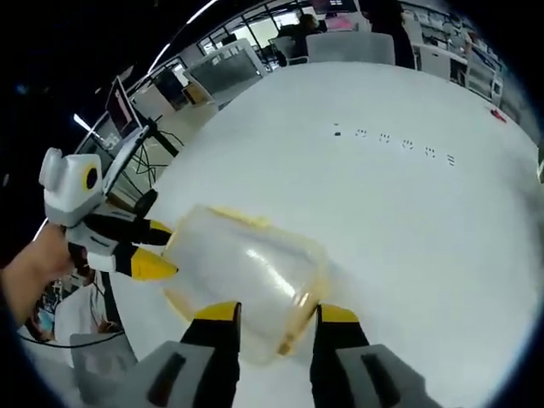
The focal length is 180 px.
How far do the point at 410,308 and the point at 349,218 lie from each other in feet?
0.415

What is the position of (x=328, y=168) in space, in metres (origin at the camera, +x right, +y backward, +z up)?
(0.081, -0.246, 0.070)

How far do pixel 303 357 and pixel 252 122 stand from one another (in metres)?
0.493

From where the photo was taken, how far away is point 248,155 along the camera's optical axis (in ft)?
1.134

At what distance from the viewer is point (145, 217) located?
437 mm

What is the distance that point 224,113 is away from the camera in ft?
1.886

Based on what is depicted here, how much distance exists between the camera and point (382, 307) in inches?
5.42

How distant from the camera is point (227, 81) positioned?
841 millimetres

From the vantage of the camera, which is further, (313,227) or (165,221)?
(165,221)

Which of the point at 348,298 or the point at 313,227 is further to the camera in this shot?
the point at 313,227

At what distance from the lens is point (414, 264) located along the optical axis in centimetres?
14.0

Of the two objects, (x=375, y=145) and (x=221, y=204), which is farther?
(x=221, y=204)

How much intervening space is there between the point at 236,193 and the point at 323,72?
55.0 cm

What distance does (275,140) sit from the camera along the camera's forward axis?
334 mm

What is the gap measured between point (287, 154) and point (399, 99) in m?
0.295

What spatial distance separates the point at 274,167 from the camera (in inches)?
11.64

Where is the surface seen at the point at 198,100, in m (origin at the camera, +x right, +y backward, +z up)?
(-1.814, -3.433, 2.840)

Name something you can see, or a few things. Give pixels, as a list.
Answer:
- container [246, 268]
